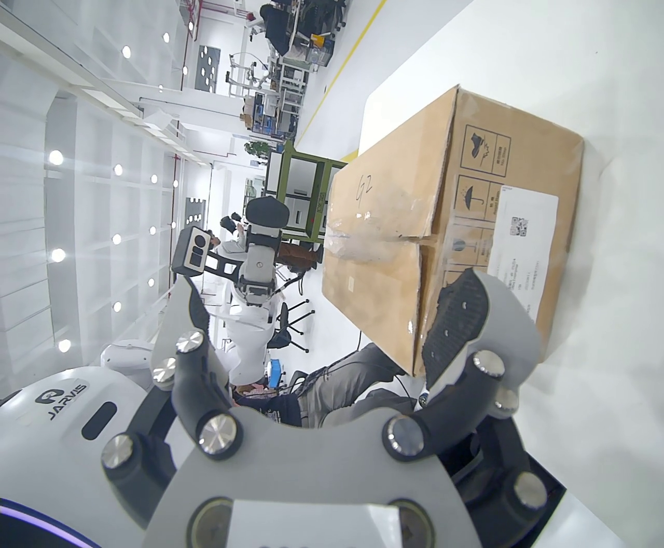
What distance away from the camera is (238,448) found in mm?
55

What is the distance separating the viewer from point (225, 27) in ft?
17.879

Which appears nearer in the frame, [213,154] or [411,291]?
[411,291]

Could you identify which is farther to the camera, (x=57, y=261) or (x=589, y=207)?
(x=57, y=261)

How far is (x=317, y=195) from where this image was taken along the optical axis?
6.549 feet

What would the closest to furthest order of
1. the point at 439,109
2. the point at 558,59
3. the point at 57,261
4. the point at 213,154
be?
the point at 439,109 < the point at 558,59 < the point at 57,261 < the point at 213,154

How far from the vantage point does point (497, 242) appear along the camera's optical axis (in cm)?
21.2

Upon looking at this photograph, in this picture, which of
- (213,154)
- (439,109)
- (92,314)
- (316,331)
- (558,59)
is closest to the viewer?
(439,109)

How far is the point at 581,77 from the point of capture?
0.735 feet

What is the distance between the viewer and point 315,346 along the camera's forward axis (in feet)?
10.535

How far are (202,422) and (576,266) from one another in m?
0.328

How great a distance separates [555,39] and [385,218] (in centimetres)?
29.2

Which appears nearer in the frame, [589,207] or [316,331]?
[589,207]

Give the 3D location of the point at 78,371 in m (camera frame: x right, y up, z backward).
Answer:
(-0.421, -0.184, -0.383)

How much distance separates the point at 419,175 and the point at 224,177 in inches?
281.80

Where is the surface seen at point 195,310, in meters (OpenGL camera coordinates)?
(-0.054, -0.019, -0.100)

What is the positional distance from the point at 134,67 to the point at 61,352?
5.671 meters

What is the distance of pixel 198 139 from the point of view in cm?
633.9

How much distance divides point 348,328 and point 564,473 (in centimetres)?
217.4

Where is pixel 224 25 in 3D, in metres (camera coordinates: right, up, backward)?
(-2.442, 5.610, -5.428)

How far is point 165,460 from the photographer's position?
6.6cm

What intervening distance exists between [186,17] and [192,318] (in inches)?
336.96

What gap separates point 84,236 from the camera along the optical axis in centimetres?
435.4
